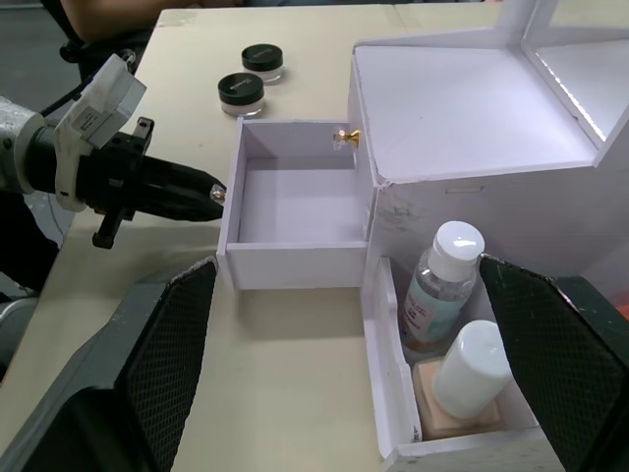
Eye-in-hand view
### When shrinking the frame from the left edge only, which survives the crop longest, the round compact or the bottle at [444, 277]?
the bottle

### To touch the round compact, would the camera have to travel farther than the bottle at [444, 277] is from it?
yes

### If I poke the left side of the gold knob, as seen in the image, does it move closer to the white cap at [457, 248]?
yes

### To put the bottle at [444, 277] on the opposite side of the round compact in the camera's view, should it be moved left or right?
left

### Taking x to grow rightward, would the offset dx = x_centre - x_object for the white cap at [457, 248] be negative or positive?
negative

